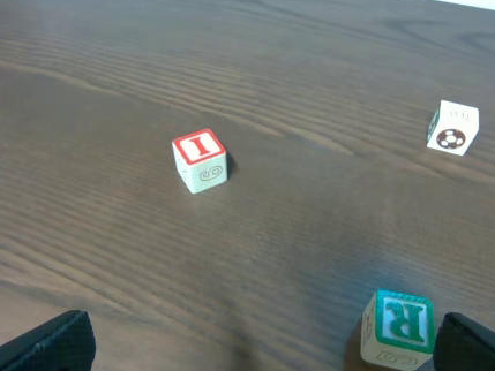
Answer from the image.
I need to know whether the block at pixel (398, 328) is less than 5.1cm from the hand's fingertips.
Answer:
No.
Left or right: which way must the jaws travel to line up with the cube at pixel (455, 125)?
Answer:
Right.
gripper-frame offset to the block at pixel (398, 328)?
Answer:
Right: 6.9cm, down: 6.8cm, forward: 6.9cm.
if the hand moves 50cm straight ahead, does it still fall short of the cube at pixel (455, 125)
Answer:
No.
